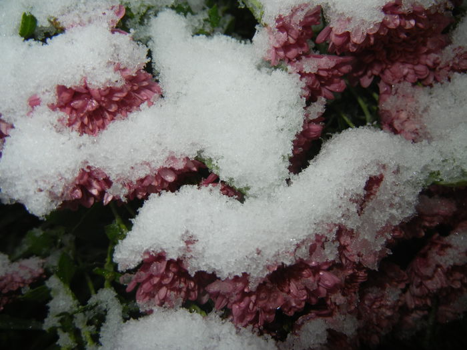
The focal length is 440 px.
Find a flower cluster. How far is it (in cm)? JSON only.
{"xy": [105, 101], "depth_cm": 17.9}
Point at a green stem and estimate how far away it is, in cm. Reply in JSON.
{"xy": [109, 267], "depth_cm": 21.6}
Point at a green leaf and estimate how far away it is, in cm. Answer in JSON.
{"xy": [65, 269], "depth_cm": 21.5}
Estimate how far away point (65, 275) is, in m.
0.22
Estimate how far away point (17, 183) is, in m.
0.17
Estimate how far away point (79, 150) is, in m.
0.18
